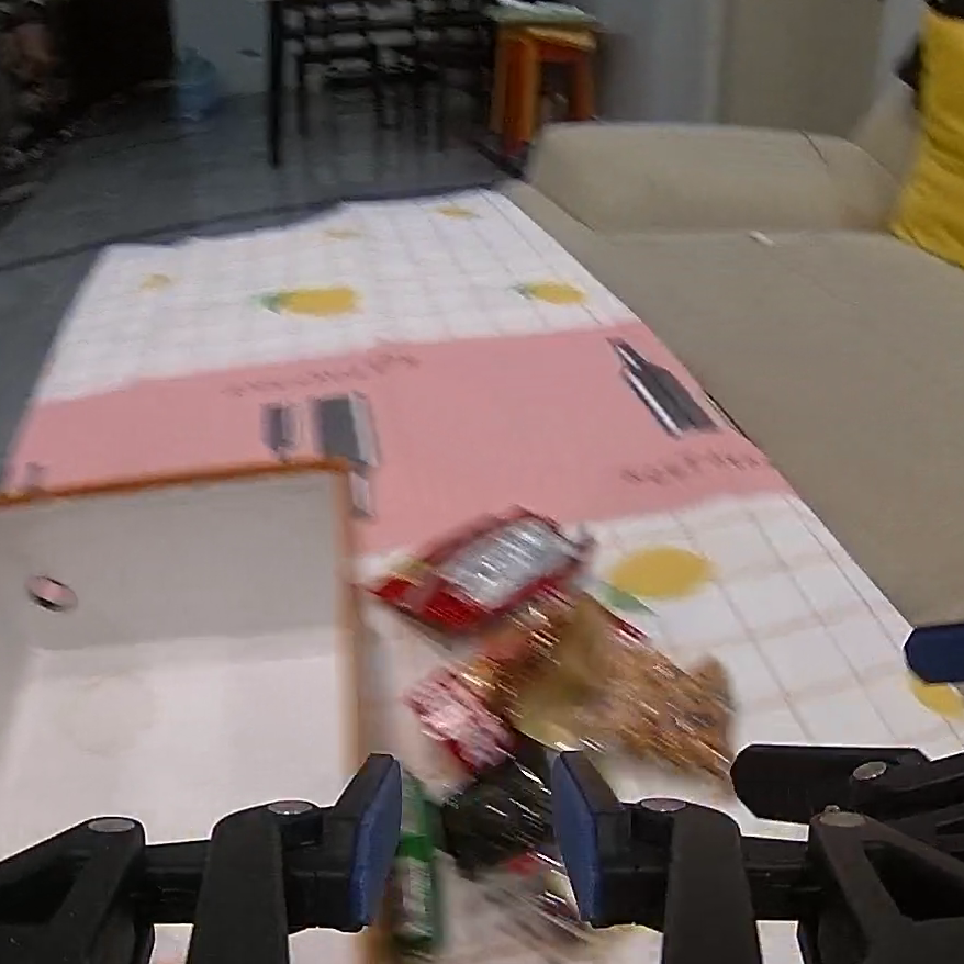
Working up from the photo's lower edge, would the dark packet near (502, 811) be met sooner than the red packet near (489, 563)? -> yes
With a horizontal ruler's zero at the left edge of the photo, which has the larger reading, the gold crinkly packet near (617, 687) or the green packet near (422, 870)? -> the gold crinkly packet
